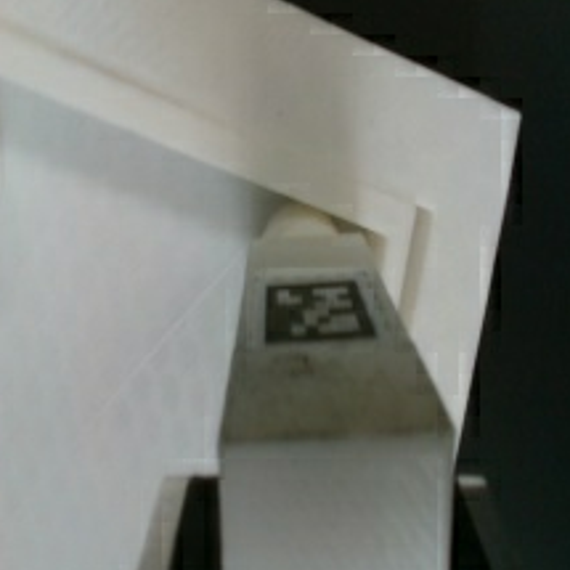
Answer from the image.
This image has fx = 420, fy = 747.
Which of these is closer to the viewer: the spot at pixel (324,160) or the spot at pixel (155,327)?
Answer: the spot at pixel (324,160)
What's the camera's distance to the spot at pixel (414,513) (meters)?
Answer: 0.060 m
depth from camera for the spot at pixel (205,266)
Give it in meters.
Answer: 0.142 m
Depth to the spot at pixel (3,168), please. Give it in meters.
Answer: 0.136 m
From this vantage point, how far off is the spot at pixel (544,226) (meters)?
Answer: 0.146 m
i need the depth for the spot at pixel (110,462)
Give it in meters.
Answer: 0.152 m
